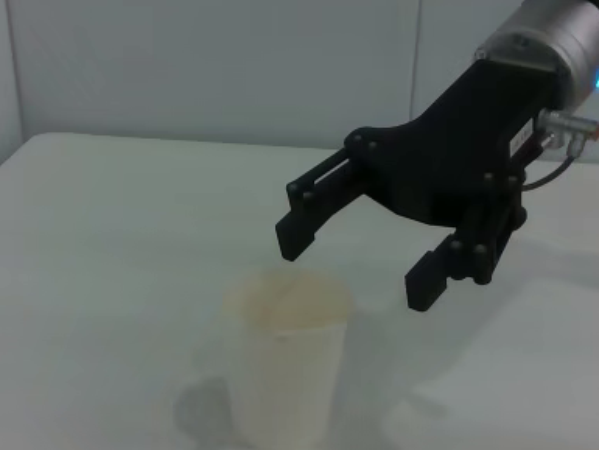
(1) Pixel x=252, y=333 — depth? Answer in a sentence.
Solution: The z-distance from the camera to pixel x=252, y=333 is 46.4 centimetres.
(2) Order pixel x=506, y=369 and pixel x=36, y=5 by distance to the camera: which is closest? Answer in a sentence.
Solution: From the camera's viewpoint, the closer of pixel x=506, y=369 and pixel x=36, y=5 is pixel x=506, y=369.
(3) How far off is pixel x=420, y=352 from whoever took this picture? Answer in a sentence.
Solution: Relative to the camera, pixel x=420, y=352 sits at a depth of 60.7 centimetres.
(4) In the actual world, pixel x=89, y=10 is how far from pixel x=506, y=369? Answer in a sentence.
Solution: In the real scene, pixel x=89, y=10 and pixel x=506, y=369 are separated by 53.6 centimetres, point to point.
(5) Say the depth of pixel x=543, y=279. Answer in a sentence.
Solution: The estimated depth of pixel x=543, y=279 from the camera is 71.0 centimetres.
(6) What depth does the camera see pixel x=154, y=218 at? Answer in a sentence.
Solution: The range from the camera to pixel x=154, y=218 is 77.6 centimetres.
